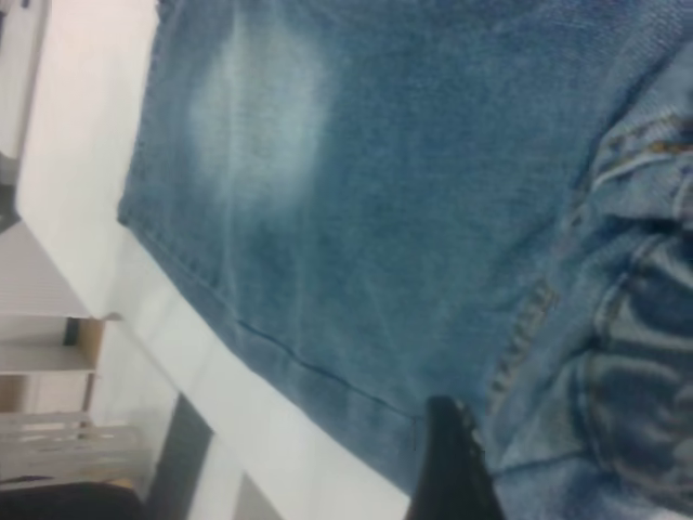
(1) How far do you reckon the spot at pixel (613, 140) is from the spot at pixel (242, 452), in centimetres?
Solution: Approximately 23 centimetres.
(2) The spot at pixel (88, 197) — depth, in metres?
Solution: Approximately 0.57 metres.
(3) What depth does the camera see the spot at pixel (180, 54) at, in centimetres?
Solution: Approximately 43 centimetres.
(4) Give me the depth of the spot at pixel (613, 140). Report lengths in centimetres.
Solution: Approximately 17 centimetres.
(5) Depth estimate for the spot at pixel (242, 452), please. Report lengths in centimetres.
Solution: Approximately 33 centimetres.
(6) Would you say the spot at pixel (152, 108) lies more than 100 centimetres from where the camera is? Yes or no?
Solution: No.
